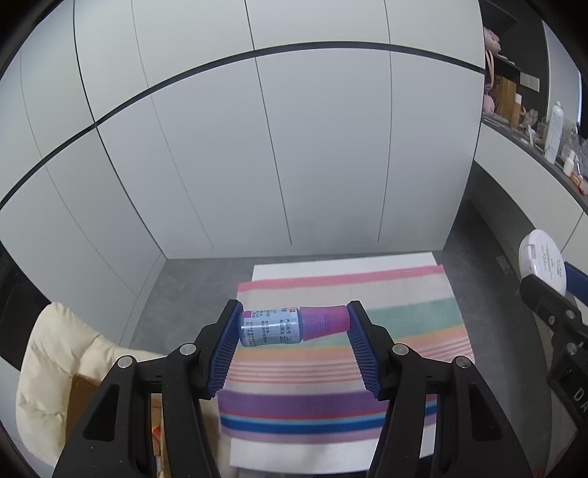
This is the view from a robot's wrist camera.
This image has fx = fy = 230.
<question>Point to a striped cloth, then give the depth in cm.</question>
<answer>(331, 375), 41 centimetres</answer>
<question>Let me know the depth of the spot at (344, 175). A rough figure will do.</question>
<answer>~88 centimetres.</answer>
